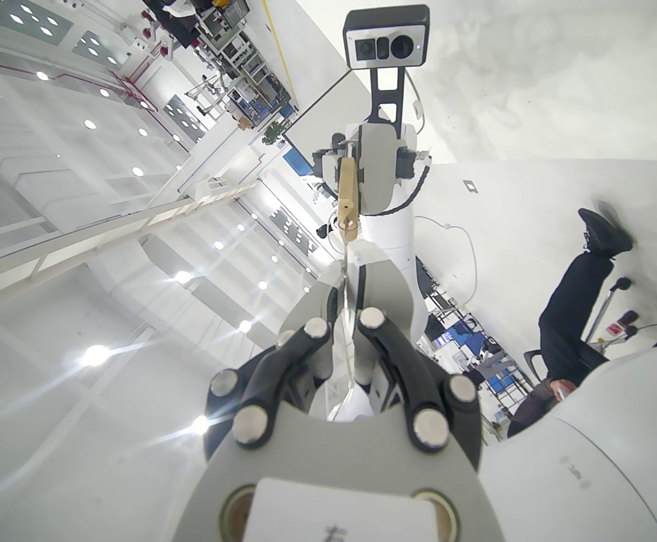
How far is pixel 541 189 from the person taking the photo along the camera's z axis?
1301mm

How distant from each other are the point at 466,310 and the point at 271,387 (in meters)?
5.345

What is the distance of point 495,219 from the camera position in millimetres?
1989

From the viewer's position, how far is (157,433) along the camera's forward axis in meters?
2.786

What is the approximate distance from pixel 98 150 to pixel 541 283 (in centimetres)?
610.6

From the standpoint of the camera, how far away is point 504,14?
0.596 feet

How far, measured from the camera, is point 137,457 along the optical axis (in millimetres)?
2522

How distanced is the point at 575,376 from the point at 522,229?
1101mm

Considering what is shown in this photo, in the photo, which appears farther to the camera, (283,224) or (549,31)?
(283,224)

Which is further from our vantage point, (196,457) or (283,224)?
(283,224)

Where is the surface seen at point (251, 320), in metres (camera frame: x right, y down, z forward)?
(-1.511, 1.226, 4.600)

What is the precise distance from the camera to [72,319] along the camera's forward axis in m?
2.658

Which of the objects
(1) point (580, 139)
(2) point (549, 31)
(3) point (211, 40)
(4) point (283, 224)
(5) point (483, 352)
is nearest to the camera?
(2) point (549, 31)

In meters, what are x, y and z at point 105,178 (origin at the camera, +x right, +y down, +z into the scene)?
(-3.514, -1.185, 3.580)

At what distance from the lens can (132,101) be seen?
16.956 feet

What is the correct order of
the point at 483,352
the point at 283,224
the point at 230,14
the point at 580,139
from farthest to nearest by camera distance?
the point at 283,224, the point at 483,352, the point at 230,14, the point at 580,139

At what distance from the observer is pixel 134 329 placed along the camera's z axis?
10.489ft

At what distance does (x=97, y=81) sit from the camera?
14.402 feet

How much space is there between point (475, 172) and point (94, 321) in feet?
14.590

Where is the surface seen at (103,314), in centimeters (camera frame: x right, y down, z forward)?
(-297.2, 78.0, 298.8)

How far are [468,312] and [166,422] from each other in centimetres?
515.7

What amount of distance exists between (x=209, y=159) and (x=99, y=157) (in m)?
1.763

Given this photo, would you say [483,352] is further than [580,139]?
Yes
